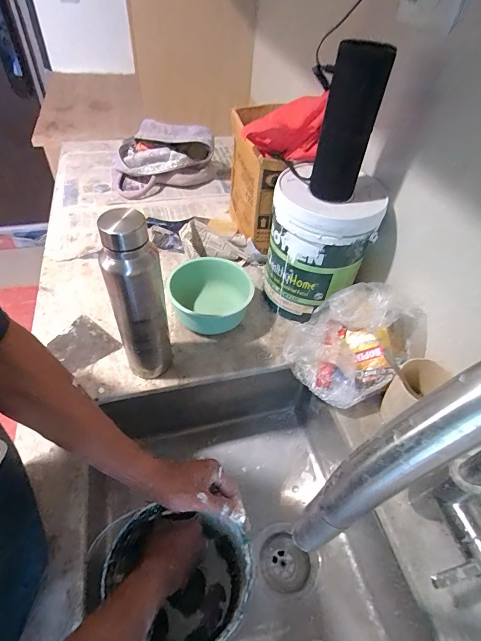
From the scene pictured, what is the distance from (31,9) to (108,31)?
0.280 m

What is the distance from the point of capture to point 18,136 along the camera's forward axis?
5.210 ft

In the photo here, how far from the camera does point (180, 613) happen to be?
0.547 meters

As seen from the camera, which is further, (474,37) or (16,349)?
(474,37)

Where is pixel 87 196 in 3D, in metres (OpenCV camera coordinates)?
(-0.386, -0.311, 0.897)

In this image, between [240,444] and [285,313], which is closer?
[285,313]

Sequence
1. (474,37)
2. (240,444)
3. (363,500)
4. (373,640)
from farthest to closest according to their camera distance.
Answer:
(240,444) > (373,640) > (474,37) > (363,500)

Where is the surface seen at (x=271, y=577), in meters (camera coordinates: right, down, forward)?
(0.053, 0.441, 0.611)

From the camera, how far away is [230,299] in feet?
2.221

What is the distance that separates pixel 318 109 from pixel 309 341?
0.374 metres

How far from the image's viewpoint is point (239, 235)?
745 mm

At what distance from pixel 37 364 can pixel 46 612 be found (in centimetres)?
26.0

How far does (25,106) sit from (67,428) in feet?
5.491

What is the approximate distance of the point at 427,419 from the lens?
5.48 inches

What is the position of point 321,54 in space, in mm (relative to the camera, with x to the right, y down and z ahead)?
(105, -345, 461)

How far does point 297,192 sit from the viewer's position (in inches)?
21.89

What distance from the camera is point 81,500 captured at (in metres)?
0.450

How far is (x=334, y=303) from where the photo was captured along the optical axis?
1.795ft

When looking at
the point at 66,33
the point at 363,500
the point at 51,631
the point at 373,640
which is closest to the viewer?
the point at 363,500

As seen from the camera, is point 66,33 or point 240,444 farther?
point 66,33

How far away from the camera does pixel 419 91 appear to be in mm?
629

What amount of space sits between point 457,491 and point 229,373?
1.117 feet

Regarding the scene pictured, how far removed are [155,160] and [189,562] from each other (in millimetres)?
852
